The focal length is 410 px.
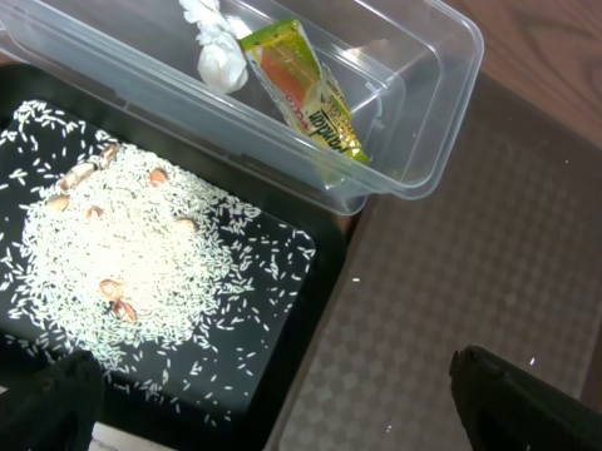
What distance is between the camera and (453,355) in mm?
371

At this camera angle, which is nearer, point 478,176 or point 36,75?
point 36,75

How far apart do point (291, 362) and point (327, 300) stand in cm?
5.5

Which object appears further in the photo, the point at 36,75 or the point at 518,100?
the point at 518,100

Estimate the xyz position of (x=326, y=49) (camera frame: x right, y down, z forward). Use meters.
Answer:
(0.021, -0.150, 0.349)

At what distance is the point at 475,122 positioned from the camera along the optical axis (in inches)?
15.78

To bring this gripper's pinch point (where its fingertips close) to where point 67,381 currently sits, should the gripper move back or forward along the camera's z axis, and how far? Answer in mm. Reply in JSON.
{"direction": "back", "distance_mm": 18}

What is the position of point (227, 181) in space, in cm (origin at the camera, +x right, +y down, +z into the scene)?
(-5.8, -3.5, 31.5)

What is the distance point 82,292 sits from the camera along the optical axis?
0.917 feet

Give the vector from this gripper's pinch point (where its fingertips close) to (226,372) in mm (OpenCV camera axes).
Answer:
(-50, 79, 213)

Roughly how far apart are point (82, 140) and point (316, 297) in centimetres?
21.3

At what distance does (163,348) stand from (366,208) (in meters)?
0.200

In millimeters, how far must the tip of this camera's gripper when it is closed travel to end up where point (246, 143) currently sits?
204

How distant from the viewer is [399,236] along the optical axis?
0.364m

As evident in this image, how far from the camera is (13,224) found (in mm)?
269

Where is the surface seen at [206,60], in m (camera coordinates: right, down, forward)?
(-0.070, -0.122, 0.297)

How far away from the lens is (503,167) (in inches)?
15.99

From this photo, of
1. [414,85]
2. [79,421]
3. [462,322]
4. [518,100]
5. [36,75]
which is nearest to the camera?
[79,421]

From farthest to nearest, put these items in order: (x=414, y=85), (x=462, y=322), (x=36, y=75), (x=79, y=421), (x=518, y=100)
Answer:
(x=518, y=100) > (x=462, y=322) > (x=414, y=85) > (x=36, y=75) > (x=79, y=421)

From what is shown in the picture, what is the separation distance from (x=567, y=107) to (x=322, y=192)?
29.6 centimetres

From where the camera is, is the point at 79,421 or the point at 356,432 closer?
the point at 79,421

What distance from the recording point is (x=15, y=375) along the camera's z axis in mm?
257

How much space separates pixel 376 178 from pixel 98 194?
197 mm

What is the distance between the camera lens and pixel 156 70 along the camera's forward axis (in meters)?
0.213

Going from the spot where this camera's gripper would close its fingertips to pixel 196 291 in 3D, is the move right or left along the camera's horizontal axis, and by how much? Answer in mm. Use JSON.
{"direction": "left", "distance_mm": 73}

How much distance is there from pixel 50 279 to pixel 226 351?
13.7 centimetres

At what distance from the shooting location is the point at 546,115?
421 mm
